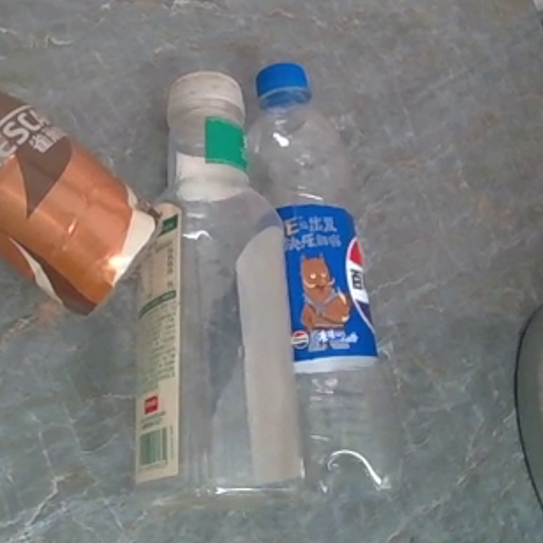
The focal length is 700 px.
> What gripper opening do I need for the white-capped bottle seen at (215, 397)?
Best guess: 6.6 centimeters.
> dist the blue-capped Pepsi bottle seen at (300, 168) to the white-capped bottle seen at (215, 397)?
About 13.7 centimeters.
> How far off is the blue-capped Pepsi bottle seen at (300, 168) from whoever took this picture?
Estimated at 36.6 centimeters.
